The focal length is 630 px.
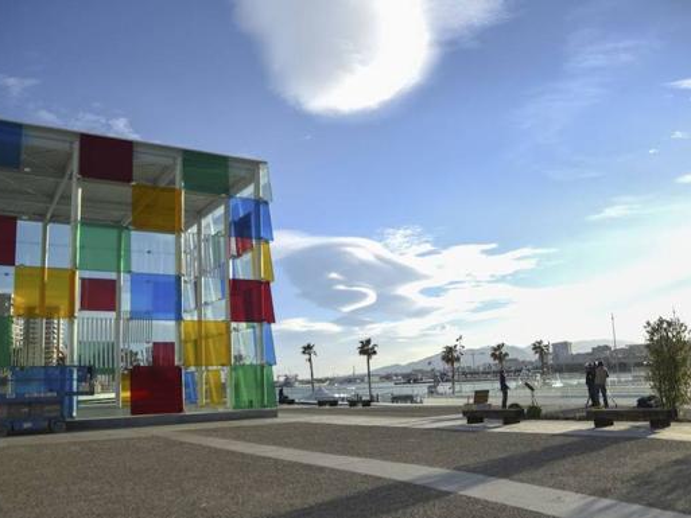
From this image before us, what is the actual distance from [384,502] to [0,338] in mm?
24204

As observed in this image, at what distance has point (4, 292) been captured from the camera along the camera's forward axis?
28970 mm

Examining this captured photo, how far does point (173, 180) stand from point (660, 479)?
30.8 meters

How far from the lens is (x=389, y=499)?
29.4 feet

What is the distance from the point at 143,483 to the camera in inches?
446

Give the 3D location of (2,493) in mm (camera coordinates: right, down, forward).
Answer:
(-5946, 4056, 10886)

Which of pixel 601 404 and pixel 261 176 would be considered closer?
pixel 601 404

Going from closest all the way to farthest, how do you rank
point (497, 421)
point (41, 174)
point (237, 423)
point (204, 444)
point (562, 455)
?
point (562, 455) → point (204, 444) → point (497, 421) → point (237, 423) → point (41, 174)

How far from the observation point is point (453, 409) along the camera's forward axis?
3134 centimetres

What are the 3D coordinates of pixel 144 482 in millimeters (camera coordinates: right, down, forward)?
(-3649, 4063, 11465)

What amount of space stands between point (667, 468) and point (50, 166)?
102 feet

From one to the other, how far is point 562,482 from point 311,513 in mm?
4022

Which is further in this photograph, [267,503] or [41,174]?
[41,174]

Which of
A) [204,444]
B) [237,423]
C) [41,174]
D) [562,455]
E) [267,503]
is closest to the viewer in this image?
[267,503]

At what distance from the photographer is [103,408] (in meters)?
33.3

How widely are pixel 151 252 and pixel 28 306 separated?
20.8 ft

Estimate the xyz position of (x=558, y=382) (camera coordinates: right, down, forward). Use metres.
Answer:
(14.18, 8.26, 42.45)

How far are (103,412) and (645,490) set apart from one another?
89.0 feet

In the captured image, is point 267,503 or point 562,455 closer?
point 267,503

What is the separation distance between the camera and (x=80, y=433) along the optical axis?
79.1 feet

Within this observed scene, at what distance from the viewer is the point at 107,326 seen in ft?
107

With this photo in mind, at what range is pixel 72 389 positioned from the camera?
26544mm

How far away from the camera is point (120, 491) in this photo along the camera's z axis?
10573 mm
